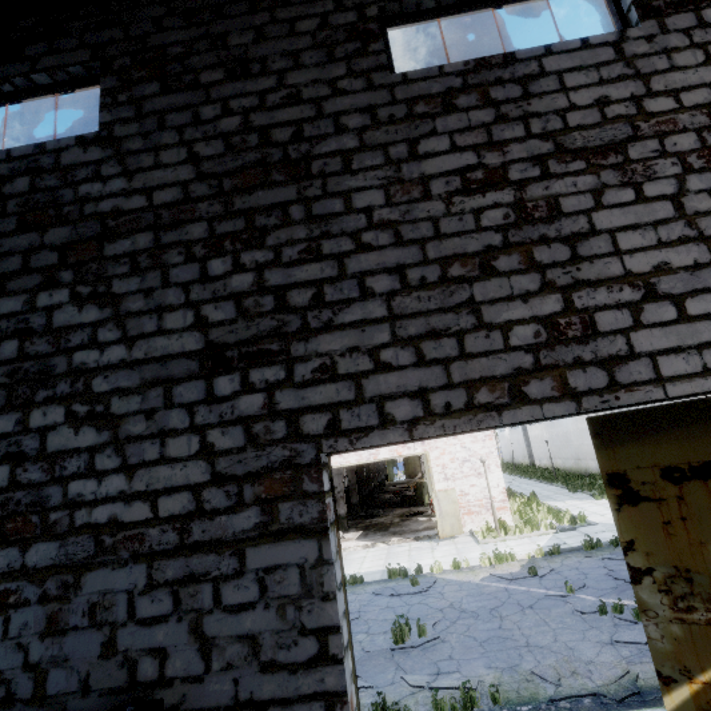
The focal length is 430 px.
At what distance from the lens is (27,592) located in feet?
13.5

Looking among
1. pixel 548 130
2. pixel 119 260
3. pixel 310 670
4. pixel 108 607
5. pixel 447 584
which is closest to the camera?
pixel 310 670

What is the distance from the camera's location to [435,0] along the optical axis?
16.6 feet

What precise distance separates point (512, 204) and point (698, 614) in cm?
481

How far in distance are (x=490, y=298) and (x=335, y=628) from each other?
10.6 ft

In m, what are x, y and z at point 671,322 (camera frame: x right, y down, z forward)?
(2.96, -0.32, 3.81)

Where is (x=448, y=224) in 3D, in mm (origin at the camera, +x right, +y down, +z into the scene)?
(977, -1364, 4326)

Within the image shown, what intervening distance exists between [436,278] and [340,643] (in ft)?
11.0

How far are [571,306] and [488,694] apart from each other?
7.20 metres

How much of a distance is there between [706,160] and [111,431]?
6560mm

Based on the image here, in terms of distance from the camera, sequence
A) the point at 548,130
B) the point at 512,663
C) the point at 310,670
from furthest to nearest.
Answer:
the point at 512,663 → the point at 548,130 → the point at 310,670

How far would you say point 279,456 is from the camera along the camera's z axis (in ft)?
13.3

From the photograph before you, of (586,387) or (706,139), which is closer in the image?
(586,387)

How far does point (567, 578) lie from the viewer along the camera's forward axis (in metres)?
12.3

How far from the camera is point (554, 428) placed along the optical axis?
41.1 meters

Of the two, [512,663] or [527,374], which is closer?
[527,374]

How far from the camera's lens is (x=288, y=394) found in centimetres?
417

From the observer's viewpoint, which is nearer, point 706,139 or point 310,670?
point 310,670

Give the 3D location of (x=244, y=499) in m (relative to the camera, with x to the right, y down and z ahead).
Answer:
(-1.00, 1.30, 4.02)

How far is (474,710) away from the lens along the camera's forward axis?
23.3 feet

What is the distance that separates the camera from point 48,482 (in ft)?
14.1

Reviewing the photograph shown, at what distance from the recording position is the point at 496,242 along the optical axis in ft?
13.8

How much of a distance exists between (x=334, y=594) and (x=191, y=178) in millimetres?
4514
